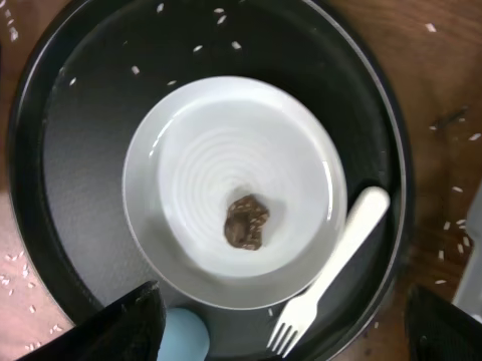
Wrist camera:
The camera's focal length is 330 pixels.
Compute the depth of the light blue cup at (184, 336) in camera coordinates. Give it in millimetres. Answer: Around 267 millimetres.
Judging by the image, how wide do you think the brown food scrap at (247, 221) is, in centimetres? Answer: Around 2.9 centimetres.
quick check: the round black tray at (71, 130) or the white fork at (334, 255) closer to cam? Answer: The white fork.
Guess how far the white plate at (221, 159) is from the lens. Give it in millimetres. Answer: Around 273 millimetres.
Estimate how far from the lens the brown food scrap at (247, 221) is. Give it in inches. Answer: Around 10.1 inches.
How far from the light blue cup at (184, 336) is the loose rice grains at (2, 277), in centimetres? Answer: Around 24.3 centimetres.
